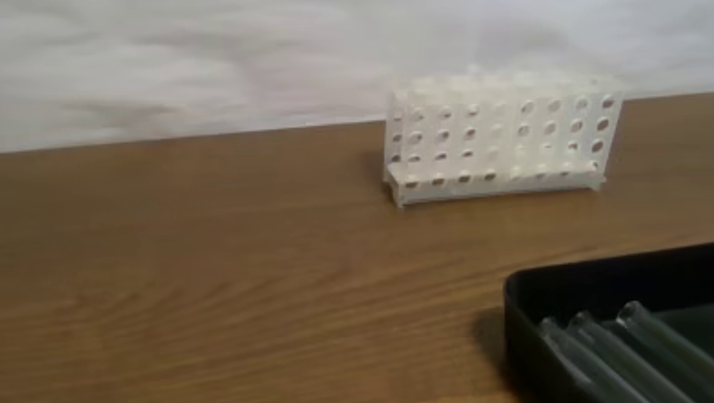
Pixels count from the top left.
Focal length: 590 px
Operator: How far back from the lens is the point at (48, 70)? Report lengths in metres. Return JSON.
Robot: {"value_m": 0.549}
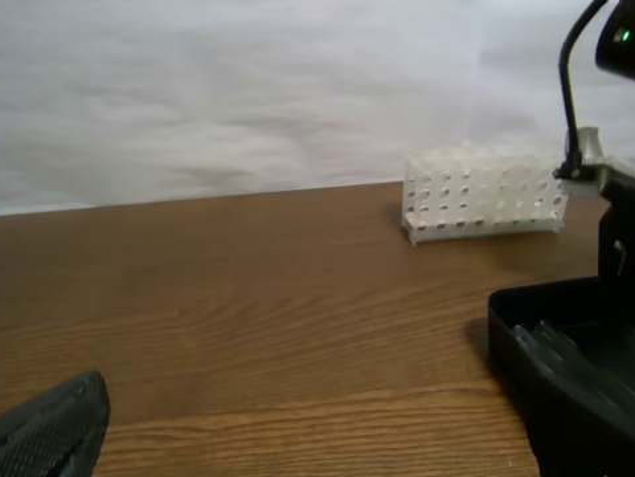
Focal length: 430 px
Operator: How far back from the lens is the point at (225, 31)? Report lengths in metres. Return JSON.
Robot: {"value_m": 0.532}
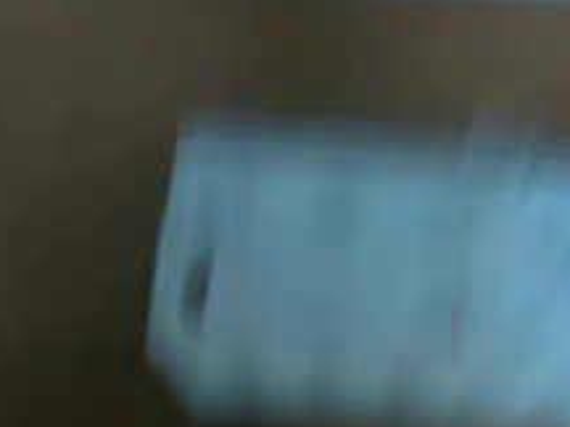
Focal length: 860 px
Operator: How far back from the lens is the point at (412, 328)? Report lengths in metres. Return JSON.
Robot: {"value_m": 0.218}
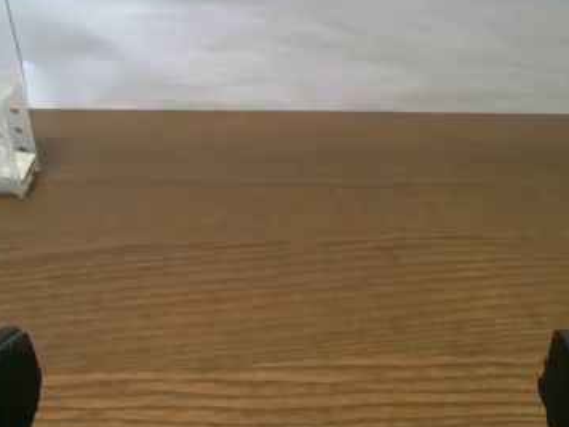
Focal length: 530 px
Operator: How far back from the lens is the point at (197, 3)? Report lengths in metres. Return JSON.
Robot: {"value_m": 0.558}
